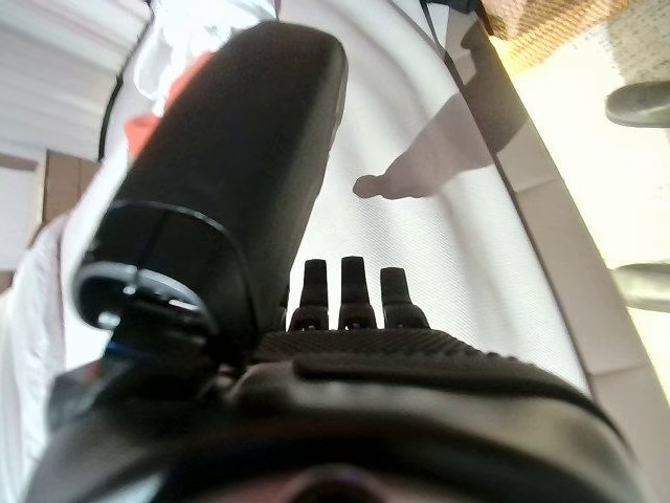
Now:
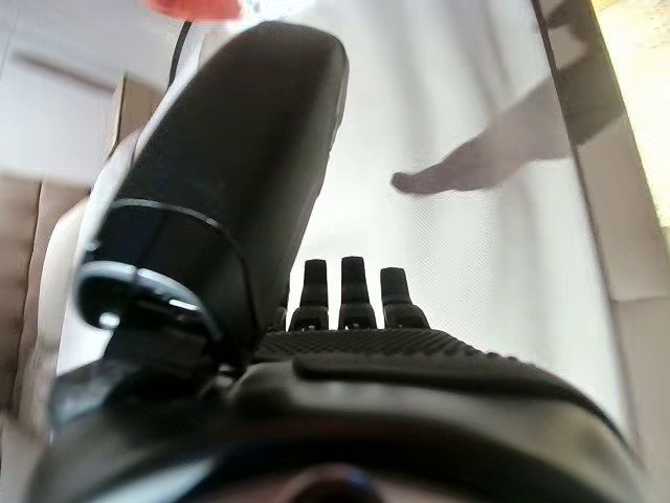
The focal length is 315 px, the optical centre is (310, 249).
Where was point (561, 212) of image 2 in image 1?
[525, 295]
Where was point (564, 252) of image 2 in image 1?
[538, 338]
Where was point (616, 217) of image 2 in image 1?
[571, 288]
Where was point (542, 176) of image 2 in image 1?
[500, 262]
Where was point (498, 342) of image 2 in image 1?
hidden
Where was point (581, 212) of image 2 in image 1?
[542, 291]
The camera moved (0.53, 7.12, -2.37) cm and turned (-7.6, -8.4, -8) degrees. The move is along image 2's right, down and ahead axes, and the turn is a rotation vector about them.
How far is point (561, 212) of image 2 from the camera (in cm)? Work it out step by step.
Match in image 1: (525, 295)
Lens distortion: small
Without the rotation = (525, 295) rotated by (7.6, 8.4, 8) degrees = (589, 292)
Disparity in y = 292 - 212 = 80 px
Pixels from centre = 292 - 249 = 43 px
Depth = (focal length * move down - pixels from centre * move ahead) / disparity = (315 * 7.12 - 43 * (-2.37)) / 80 = (2242.8 - (-101.91)) / 80 = 2344.71 / 80 = 29.3 cm
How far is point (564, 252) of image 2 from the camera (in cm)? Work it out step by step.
Match in image 1: (538, 338)
Lens distortion: small
Without the rotation = (538, 338) rotated by (7.6, 8.4, 8) degrees = (593, 339)
Disparity in y = 339 - 252 = 87 px
Pixels from centre = 339 - 249 = 90 px
Depth = (focal length * move down - pixels from centre * move ahead) / disparity = (315 * 7.12 - 90 * (-2.37)) / 87 = (2242.8 - (-213.3)) / 87 = 2456.1 / 87 = 28.2 cm
